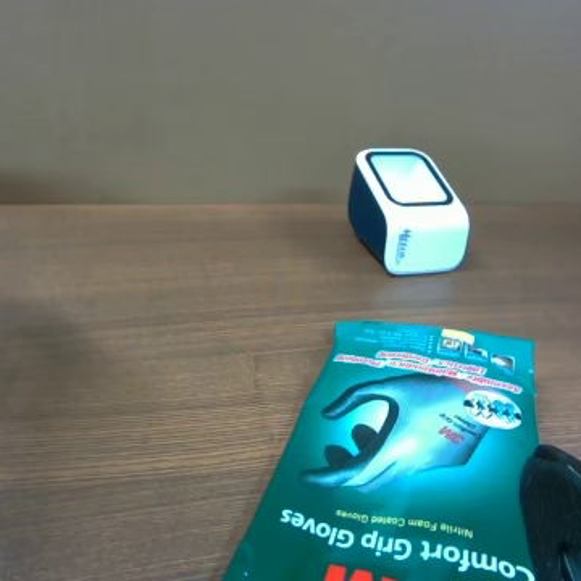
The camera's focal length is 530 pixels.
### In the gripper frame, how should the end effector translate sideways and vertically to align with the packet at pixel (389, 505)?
Right by 6.5 cm, down by 13.5 cm.

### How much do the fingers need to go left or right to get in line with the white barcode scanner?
Right by 13.6 cm.

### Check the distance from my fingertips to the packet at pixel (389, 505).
Around 18.8 cm.

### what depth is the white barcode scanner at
Around 47.9 cm.

